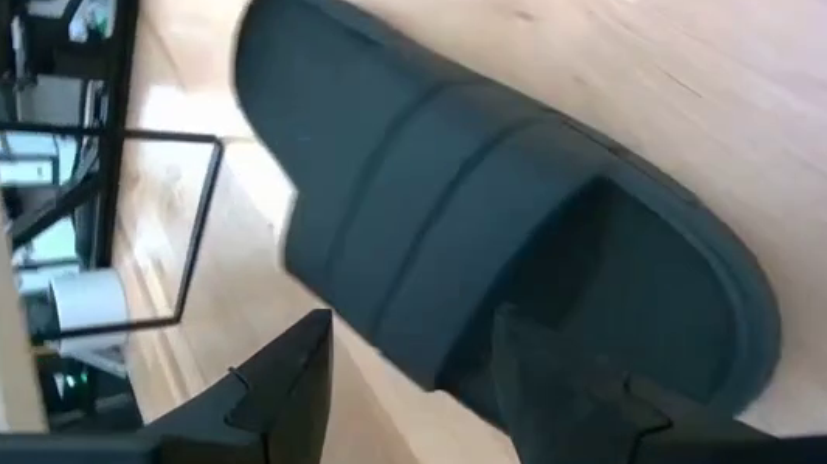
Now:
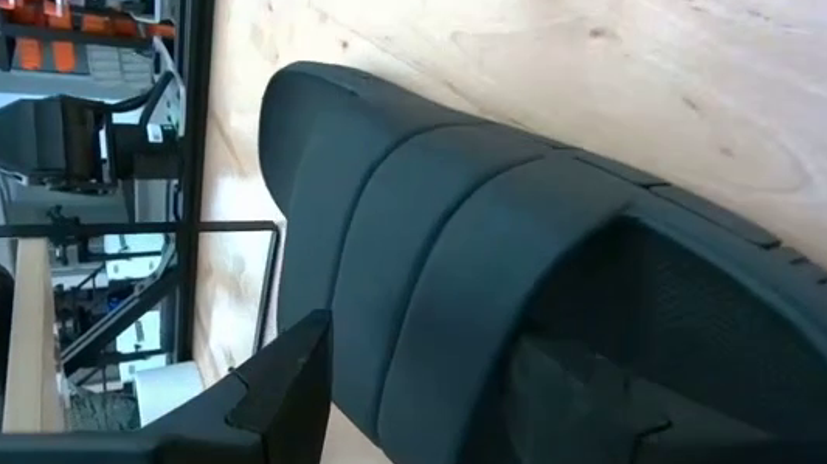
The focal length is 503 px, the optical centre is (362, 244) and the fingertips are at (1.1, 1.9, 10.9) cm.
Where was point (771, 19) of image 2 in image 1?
[636, 34]
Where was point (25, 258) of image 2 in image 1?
out of view
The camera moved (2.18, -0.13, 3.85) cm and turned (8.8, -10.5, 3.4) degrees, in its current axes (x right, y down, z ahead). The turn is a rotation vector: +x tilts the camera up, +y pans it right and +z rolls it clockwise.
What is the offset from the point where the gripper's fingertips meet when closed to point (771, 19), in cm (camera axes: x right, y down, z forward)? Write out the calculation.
In image 1: (636, 34)
Lens distortion: small
Corrected for the turn = (636, 34) rotated by (-8.8, 10.5, -3.4) degrees = (737, 81)
Shift in y = 81 - 19 = 62 px
Pixels from centre = 81 - 244 = -163 px
Depth = (focal length · move down - pixels from centre · move ahead) / shift = (503 · (-0.13) - (-163) · 3.85) / 62 = (-65.39 - (-627.55)) / 62 = 562.16 / 62 = 9.1 cm
Right of the camera = (x - centre x) · depth / focal length = (771 - 362) · 9.1 / 503 = 7.4 cm
Down from the camera = (y - centre y) · depth / focal length = (19 - 244) · 9.1 / 503 = -4.1 cm
Offset = (right, down, depth) - fingertips = (7.4, -4.1, 9.1) - (1.1, 1.9, 10.9) = (6.3, -6.0, -1.8) cm
Between the fingers? no
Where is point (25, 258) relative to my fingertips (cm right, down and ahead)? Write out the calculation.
In image 1: out of view, so can't triangulate
Depth by eye ≈ 26.5 cm
Right of the camera ≈ -18.0 cm
Down from the camera ≈ 0.8 cm
Offset = (right, down, depth) - fingertips = (-18.0, 0.8, 26.5) - (1.1, 1.9, 10.9) = (-19.1, -1.1, 15.6) cm
Between the fingers? no
